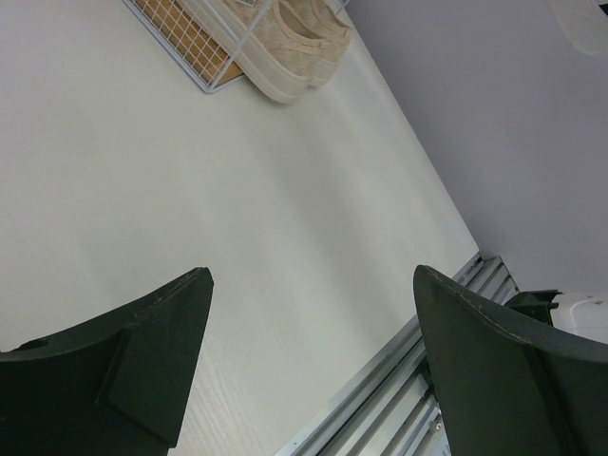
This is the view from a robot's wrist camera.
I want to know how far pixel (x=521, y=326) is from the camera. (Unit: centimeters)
Around 8.5 cm.
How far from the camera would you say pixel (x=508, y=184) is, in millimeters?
Around 723 mm.
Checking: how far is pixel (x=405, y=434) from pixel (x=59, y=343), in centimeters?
Around 44.1 cm.
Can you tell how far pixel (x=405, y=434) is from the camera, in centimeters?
Around 42.4 cm.
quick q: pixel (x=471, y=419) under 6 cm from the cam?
No.
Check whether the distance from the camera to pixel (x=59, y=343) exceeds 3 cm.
Yes.
